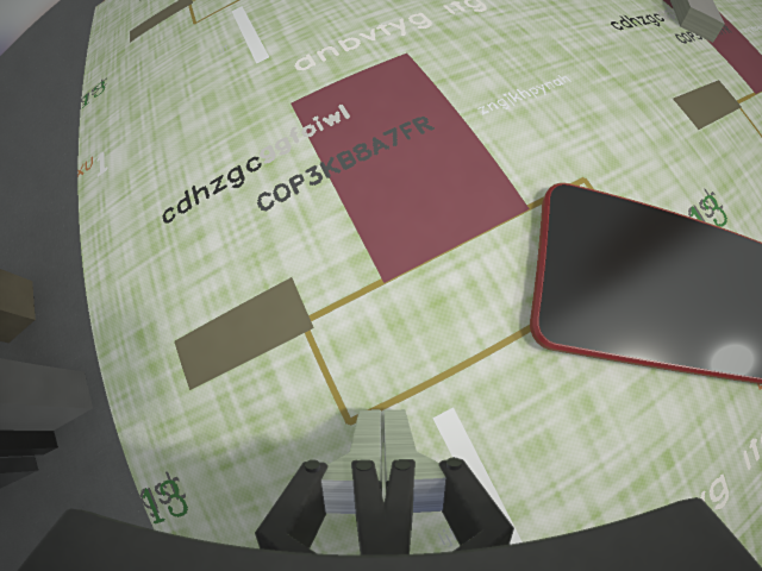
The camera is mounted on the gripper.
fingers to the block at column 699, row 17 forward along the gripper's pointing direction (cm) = 8.5
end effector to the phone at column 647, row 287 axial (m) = 0.010
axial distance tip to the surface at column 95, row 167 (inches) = 3.8
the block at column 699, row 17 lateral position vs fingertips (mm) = 237 right
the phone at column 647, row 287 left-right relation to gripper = right
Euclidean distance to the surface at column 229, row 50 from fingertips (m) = 0.251
